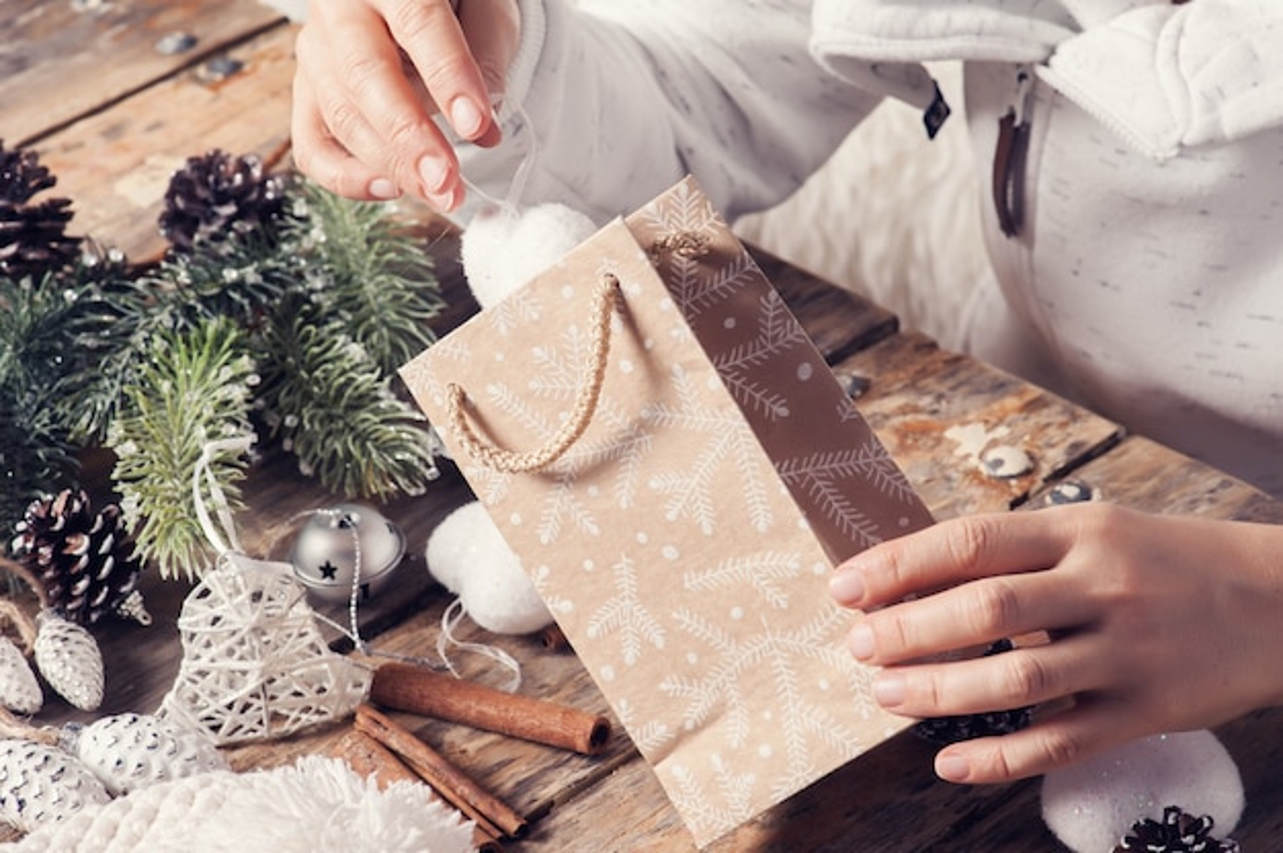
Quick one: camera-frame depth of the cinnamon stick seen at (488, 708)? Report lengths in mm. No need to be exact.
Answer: 762
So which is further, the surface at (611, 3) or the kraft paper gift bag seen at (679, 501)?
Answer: surface at (611, 3)
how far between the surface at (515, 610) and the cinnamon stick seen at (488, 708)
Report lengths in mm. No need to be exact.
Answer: 37
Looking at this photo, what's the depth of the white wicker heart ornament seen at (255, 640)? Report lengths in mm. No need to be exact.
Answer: 758
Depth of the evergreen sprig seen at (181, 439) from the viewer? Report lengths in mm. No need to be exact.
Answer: 824
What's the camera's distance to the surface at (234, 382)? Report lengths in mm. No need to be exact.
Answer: 856
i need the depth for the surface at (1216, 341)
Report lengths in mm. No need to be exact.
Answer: 854
